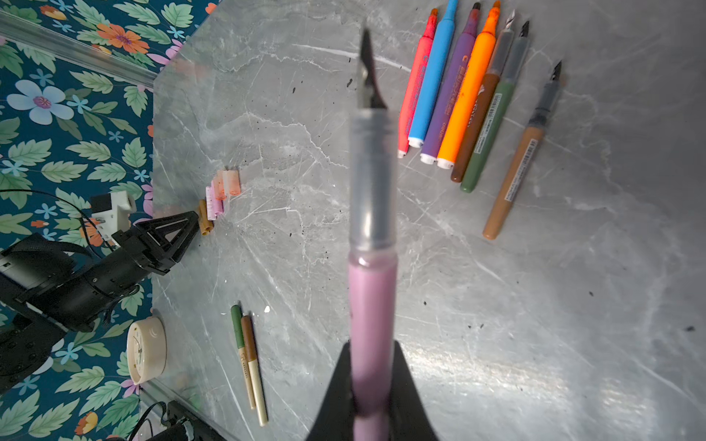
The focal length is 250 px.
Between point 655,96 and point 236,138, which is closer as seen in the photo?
point 655,96

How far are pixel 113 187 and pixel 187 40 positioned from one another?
401 mm

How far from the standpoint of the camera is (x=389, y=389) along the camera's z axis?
0.070 m

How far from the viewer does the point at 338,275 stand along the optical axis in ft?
0.914

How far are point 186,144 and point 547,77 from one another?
0.627 metres

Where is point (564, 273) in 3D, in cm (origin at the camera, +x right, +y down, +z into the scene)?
(13.2, 3.9, 16.8)

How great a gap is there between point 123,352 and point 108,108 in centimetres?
58.3

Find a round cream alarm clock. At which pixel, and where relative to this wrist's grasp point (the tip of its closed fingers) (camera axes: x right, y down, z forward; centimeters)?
[147,351], offset (-47.1, 22.6, 43.1)

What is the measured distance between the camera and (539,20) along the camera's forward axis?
0.181 m

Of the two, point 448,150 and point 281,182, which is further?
point 281,182

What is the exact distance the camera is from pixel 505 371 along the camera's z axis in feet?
0.608

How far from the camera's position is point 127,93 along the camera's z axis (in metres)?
0.673

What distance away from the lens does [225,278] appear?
41.7cm

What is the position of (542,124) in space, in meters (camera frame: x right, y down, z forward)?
(0.119, -0.057, 0.171)

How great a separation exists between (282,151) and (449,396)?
321mm

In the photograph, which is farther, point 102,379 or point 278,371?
point 102,379

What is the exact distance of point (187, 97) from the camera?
0.533 metres

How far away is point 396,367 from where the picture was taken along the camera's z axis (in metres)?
0.077
